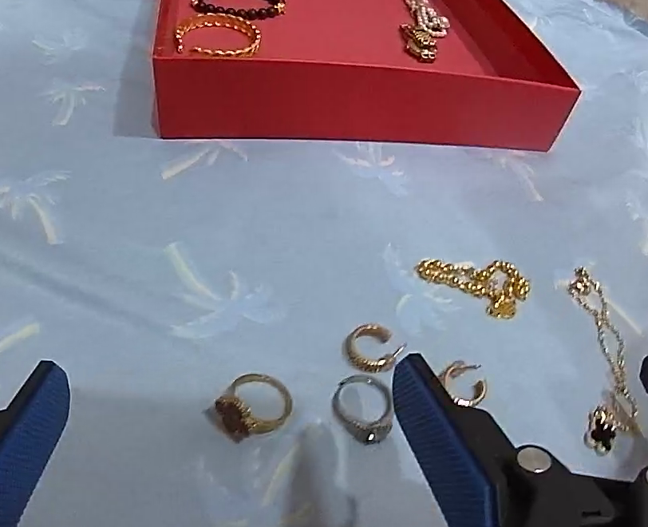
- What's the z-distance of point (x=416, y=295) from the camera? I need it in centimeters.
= 19.3
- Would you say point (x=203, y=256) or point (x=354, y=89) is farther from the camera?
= point (x=354, y=89)
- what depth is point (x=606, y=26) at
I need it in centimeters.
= 42.2
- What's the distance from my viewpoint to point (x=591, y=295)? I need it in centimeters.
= 21.1
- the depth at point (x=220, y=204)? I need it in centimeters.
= 20.8
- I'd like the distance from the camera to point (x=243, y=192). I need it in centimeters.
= 21.6
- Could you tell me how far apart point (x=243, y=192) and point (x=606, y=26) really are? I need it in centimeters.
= 46.1
